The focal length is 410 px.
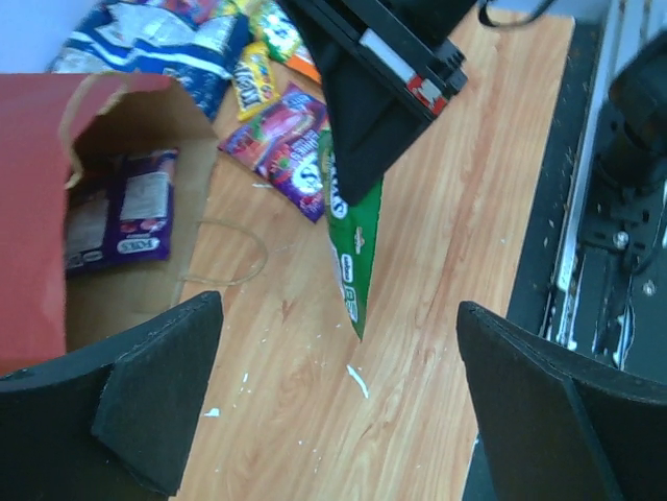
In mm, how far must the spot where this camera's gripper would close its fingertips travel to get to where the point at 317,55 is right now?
133

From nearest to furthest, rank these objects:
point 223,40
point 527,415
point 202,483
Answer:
1. point 527,415
2. point 202,483
3. point 223,40

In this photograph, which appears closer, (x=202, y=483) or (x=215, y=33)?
(x=202, y=483)

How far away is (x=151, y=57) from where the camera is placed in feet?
1.760

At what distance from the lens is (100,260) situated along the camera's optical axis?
441mm

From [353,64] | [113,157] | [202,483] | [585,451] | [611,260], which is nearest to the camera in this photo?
[585,451]

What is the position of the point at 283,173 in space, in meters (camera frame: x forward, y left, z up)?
(0.458, 0.063, 0.090)

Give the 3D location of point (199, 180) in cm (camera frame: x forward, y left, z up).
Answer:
(49.6, 17.2, 9.1)

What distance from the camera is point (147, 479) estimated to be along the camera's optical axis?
0.310 ft

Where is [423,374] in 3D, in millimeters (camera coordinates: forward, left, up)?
(369, -76, -109)

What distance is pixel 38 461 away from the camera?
6.3 centimetres

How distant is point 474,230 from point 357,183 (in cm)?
22.4

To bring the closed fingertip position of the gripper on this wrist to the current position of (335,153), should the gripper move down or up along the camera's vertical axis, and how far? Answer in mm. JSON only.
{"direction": "up", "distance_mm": 78}

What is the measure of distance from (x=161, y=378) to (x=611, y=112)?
55.0 centimetres

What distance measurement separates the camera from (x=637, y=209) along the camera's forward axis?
40.6 centimetres

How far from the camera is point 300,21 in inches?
7.88

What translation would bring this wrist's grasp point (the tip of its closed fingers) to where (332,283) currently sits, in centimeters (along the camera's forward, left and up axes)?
(26.9, 0.6, -1.1)

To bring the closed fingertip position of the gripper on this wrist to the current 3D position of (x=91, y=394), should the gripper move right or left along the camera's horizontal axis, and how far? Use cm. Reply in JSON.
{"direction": "left", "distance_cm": 4.4}

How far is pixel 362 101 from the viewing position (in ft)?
0.718

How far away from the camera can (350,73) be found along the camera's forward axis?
0.213 metres

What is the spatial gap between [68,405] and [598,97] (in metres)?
0.596

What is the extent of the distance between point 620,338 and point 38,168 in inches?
19.74

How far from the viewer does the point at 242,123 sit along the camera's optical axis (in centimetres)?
53.1

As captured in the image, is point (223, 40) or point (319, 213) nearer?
point (319, 213)

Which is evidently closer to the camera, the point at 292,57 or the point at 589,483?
the point at 589,483

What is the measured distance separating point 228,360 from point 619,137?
1.438 feet

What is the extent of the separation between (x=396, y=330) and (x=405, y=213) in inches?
5.16
